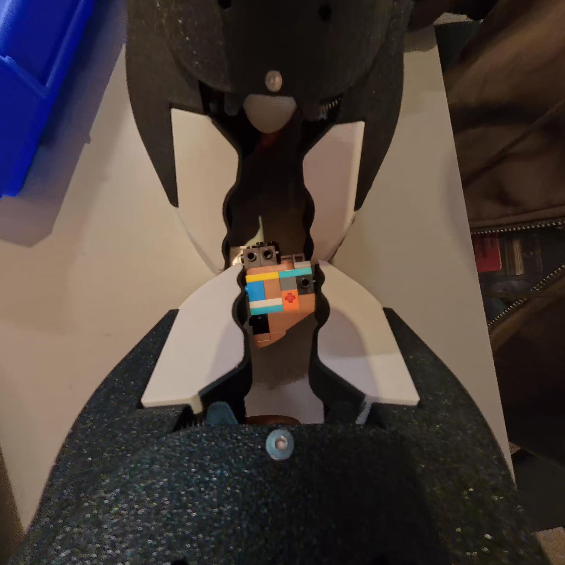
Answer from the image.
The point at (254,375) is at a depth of 16 centimetres.
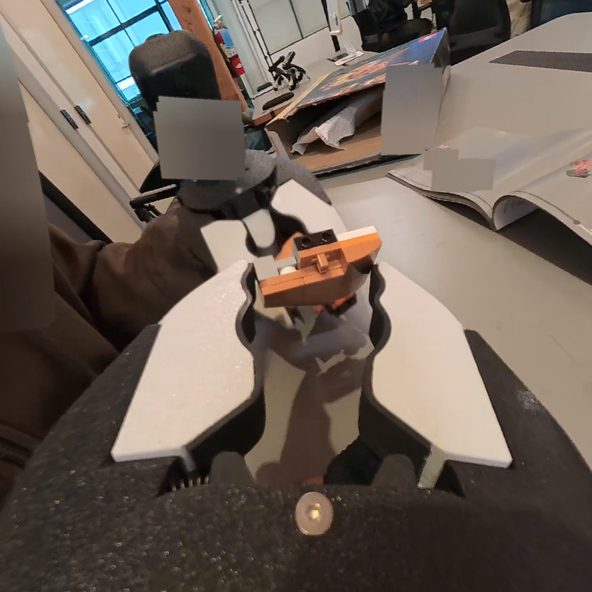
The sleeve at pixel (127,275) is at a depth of 36 centimetres.
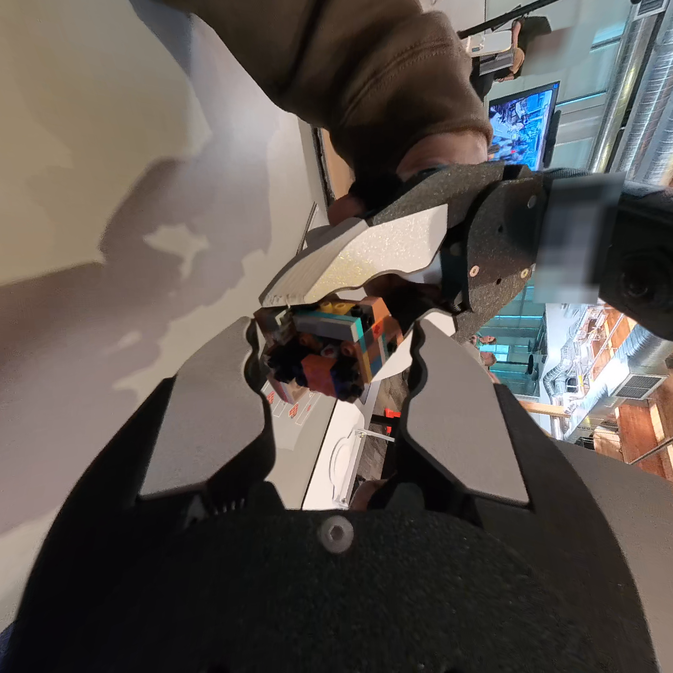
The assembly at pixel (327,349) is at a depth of 12 centimetres.
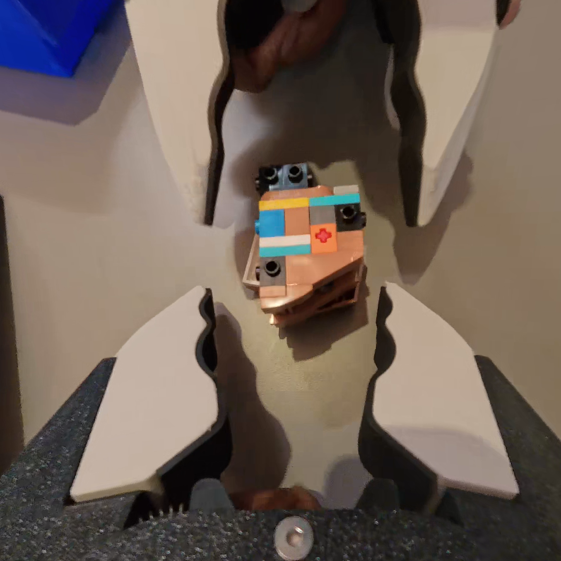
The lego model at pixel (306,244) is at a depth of 10 centimetres.
